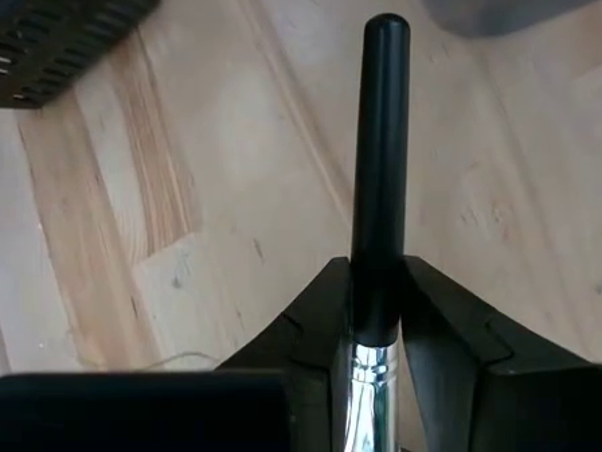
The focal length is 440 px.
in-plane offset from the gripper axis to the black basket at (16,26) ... left by 5.1 in and up by 2.5 in
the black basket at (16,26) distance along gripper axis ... 2.9 in
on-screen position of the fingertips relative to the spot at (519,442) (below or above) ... above
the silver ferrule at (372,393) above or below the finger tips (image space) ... below
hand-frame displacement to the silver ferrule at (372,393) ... left by 0.1 in, down by 0.8 in and back by 0.6 in
